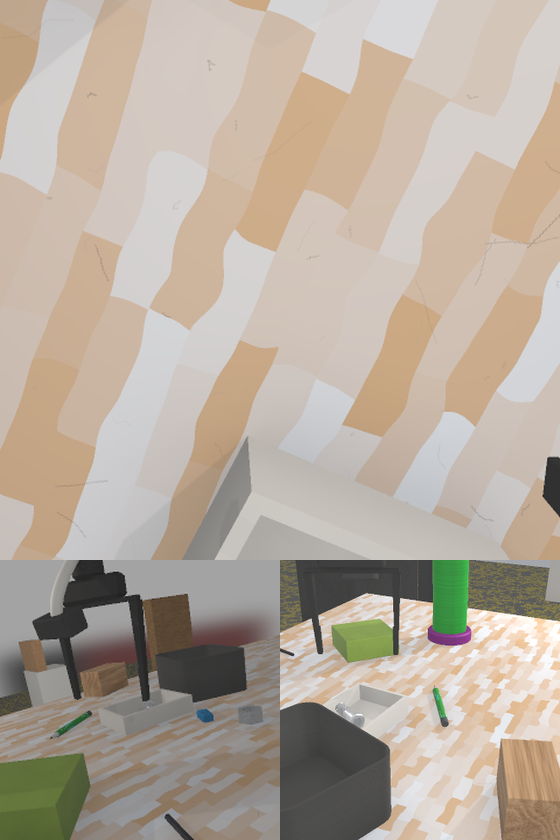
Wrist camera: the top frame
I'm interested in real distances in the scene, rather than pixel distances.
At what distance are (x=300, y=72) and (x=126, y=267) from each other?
0.226ft

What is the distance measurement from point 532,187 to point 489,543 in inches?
4.28

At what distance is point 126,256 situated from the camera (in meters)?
0.16

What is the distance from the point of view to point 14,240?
6.16 inches

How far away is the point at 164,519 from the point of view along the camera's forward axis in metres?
0.18

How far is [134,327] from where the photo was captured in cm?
16.5

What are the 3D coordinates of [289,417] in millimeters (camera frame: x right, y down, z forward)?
(3, 40, 176)

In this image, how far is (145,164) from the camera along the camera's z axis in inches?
6.09

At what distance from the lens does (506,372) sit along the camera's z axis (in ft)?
0.58

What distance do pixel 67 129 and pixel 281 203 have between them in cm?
5.9

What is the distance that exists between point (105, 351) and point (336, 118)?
0.09m

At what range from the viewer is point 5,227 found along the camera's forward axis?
6.12 inches

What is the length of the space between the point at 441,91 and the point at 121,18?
0.273 ft

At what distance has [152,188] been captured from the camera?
15.6 centimetres

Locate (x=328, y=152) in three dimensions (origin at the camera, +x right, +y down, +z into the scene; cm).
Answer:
(1.3, -3.4, 15.8)

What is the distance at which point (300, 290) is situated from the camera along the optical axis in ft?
0.55

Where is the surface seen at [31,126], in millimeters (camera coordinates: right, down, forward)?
(-64, -39, 150)
